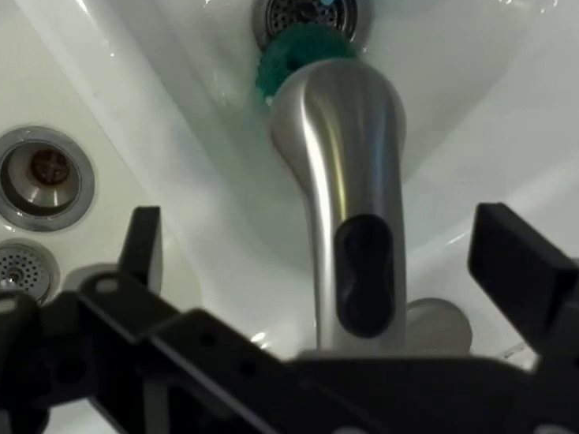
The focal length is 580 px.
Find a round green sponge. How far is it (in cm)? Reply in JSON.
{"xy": [311, 42], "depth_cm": 53.0}
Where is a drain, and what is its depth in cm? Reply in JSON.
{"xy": [287, 1], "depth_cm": 54.5}
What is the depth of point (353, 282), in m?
0.196
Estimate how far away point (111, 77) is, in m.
0.390
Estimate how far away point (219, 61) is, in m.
0.553
